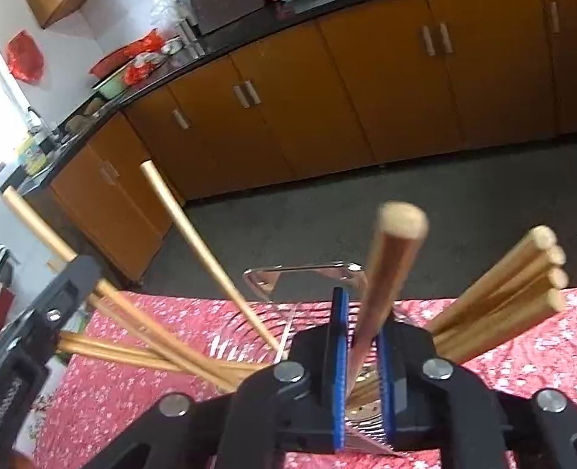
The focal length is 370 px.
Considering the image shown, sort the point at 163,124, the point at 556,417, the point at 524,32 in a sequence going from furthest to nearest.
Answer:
the point at 163,124
the point at 524,32
the point at 556,417

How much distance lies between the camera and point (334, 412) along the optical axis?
7.3 centimetres

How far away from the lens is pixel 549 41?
0.831m

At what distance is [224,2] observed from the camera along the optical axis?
5.135ft

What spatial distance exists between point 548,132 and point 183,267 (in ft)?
5.313

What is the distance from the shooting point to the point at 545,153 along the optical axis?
1.117 m

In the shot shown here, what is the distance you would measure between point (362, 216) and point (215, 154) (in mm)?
763

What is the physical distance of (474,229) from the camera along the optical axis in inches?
42.45

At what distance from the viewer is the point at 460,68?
40.53 inches

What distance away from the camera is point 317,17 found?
1.069 metres

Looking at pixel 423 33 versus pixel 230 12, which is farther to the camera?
pixel 230 12

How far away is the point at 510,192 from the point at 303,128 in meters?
0.824

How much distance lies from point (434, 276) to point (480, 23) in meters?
0.805

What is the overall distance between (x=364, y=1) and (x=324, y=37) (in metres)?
0.191

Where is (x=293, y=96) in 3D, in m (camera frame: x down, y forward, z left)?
(-0.514, 1.332, -0.008)

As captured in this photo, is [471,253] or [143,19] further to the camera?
[143,19]

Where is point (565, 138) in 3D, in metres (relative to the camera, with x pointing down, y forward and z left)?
(-0.364, 1.104, -1.053)

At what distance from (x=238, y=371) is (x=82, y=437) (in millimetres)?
385

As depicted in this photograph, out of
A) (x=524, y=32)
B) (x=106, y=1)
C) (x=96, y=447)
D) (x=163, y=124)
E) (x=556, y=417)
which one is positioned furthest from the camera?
(x=106, y=1)

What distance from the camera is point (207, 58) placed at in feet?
4.314

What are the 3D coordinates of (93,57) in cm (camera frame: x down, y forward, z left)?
(-112.6, 204.0, 137.0)

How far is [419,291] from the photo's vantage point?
1040mm

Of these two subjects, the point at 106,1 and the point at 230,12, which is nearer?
the point at 230,12
